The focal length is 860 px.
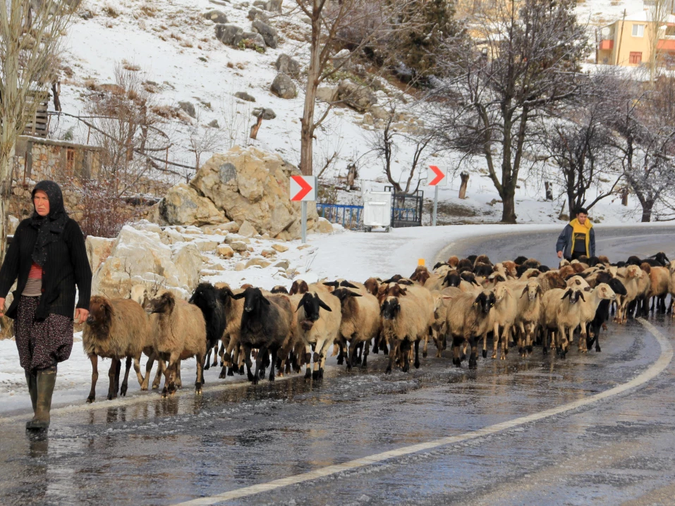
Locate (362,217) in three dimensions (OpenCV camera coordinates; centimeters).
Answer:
(99, -140, 3400)

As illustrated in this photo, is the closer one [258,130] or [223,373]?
[223,373]

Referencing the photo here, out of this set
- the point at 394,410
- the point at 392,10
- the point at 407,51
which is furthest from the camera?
the point at 407,51

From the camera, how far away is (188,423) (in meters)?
7.62

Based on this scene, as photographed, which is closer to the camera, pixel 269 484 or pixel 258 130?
pixel 269 484

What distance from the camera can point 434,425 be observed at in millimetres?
7805

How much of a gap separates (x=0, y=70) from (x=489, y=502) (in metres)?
14.4

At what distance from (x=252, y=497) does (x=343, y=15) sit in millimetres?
30585

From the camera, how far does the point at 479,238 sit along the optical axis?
99.1ft

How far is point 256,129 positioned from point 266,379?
1684 inches

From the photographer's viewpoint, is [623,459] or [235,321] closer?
[623,459]

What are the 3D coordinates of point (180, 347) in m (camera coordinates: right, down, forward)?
(-1.74, 1.04, 9.51)

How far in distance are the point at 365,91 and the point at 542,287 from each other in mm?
49227

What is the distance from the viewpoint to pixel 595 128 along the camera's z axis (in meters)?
46.8

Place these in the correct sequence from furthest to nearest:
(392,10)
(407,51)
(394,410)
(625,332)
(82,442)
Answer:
1. (407,51)
2. (392,10)
3. (625,332)
4. (394,410)
5. (82,442)

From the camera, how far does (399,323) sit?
1201cm

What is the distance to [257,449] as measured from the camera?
6.65 metres

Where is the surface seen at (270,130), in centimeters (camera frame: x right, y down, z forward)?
(-433, -794, 5559)

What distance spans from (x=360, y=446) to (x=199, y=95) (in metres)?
53.4

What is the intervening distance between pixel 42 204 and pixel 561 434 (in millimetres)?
4806

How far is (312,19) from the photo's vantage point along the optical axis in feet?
111

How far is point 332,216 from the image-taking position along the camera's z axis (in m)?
35.2

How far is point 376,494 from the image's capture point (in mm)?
5494
